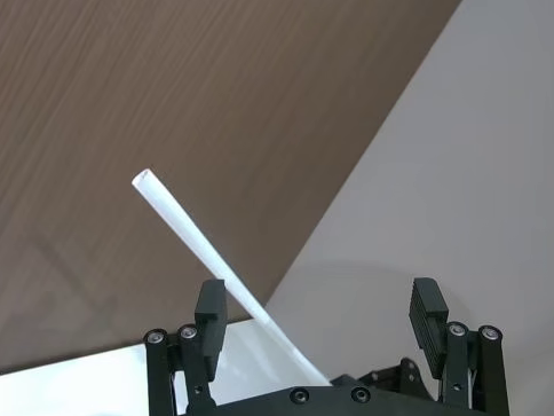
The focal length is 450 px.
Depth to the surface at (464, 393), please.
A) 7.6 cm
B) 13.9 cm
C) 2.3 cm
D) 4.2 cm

B)

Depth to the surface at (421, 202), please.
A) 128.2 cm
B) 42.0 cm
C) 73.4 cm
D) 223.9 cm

C)

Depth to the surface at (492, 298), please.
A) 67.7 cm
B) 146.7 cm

A)

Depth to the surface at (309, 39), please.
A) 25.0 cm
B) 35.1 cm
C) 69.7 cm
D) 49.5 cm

D)

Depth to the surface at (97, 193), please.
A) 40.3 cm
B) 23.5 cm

A)

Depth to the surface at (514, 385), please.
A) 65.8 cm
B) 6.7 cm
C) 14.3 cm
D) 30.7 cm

A)

